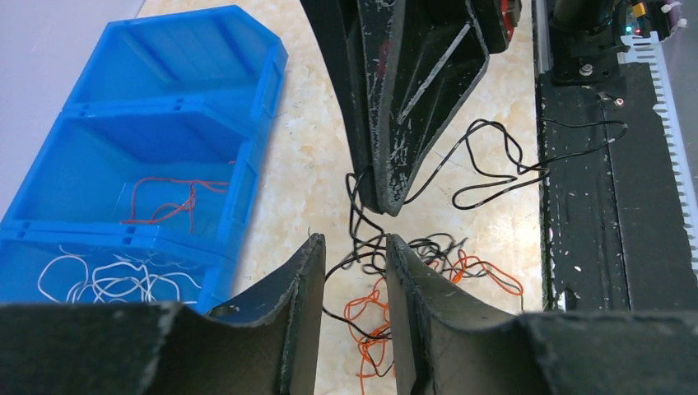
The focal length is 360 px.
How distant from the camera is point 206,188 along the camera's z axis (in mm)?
472

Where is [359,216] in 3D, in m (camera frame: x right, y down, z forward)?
(0.005, 0.021, 0.405)

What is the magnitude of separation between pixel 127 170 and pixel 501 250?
50.2cm

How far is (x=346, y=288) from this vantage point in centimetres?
38.0

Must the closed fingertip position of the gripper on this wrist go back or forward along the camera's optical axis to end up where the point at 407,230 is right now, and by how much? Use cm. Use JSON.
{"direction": "forward", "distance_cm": 24.2}

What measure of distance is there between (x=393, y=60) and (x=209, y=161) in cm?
42.3

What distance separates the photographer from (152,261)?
0.40 meters

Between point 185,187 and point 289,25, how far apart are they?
0.31 metres

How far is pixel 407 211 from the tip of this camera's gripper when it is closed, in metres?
0.26

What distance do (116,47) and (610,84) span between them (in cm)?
63.5

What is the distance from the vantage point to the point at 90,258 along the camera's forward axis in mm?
413

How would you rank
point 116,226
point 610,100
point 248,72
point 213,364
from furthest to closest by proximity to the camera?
point 248,72, point 610,100, point 116,226, point 213,364

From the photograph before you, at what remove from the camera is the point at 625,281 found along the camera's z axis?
1.058ft

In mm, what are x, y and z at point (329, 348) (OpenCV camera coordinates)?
(-25, 153, 359)

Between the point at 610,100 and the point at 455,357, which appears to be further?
the point at 610,100

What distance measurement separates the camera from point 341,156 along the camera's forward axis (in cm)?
45.0

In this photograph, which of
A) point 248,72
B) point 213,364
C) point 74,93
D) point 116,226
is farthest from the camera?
point 248,72

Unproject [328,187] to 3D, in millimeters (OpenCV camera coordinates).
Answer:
(-33, -13, 436)

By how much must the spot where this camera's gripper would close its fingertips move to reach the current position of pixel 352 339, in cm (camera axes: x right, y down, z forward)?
(-0.2, 12.4, 20.8)

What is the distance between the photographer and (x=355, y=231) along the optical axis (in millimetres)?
400

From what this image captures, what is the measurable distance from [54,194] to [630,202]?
628mm

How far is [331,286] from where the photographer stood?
15.14 inches

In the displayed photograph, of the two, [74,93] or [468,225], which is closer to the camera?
[468,225]

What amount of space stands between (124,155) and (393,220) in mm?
387

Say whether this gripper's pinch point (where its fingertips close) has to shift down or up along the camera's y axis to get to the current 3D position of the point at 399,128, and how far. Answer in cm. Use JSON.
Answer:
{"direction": "up", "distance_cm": 4.5}

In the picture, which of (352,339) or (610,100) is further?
(610,100)

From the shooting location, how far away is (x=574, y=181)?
1.216 feet
